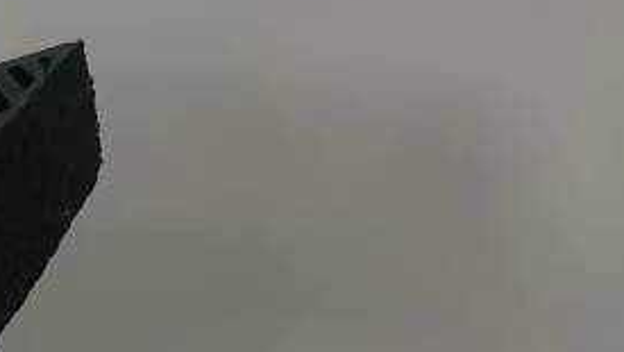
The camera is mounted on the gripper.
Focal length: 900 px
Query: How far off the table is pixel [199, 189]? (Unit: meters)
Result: It's 0.000 metres up.
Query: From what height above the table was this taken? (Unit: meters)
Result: It's 0.273 metres up.
